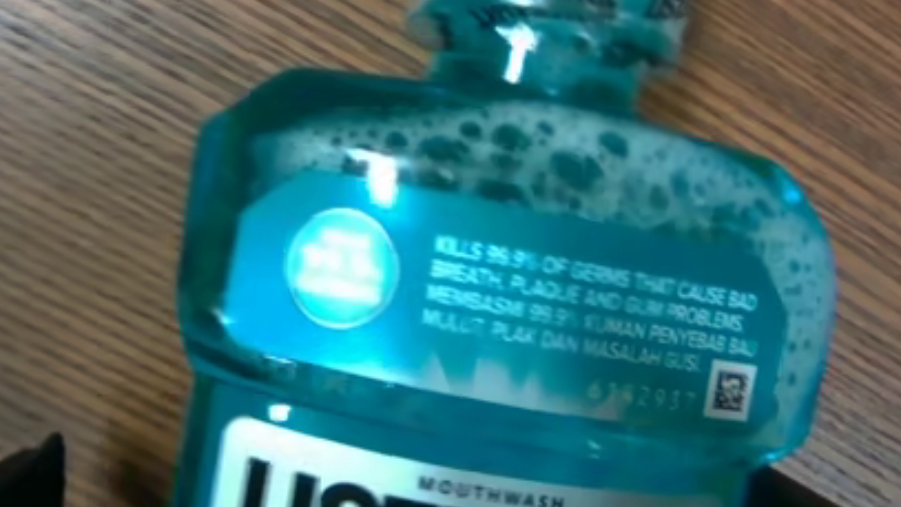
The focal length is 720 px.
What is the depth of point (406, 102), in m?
0.075
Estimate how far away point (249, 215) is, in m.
0.074
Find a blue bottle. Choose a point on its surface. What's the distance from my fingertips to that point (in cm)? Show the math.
Where the fingertips would meet: pixel (383, 487), depth ≈ 9.5 cm
Blue bottle: pixel (508, 280), depth ≈ 7.0 cm
Ahead = object depth − fingertip depth = 7.0 − 9.5 = -2.5 cm
Right of the fingertips ≈ 1.2 cm
Down from the fingertips ≈ -2.9 cm
Distance = √(ahead² + right² + down²) = √((-2.5)² + 1.2² + (-2.9)²) = 4.0 cm
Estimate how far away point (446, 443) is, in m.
0.072
